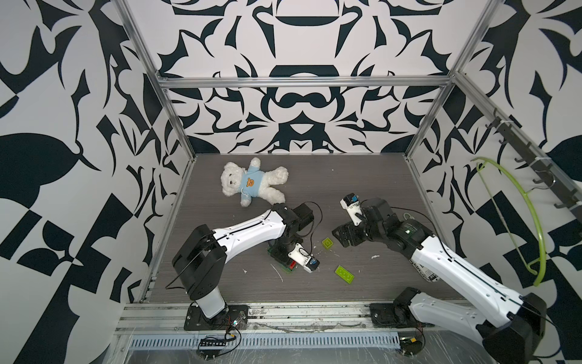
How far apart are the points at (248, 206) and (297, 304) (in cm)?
43.4
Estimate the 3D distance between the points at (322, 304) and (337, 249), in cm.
20.4
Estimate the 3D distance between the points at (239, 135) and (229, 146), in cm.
10.0
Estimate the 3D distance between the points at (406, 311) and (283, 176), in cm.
62.4
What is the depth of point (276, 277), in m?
0.840
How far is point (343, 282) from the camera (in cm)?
82.9
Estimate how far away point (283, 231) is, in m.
0.588
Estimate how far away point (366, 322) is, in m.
0.750
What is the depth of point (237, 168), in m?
1.041
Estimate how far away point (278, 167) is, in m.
0.999
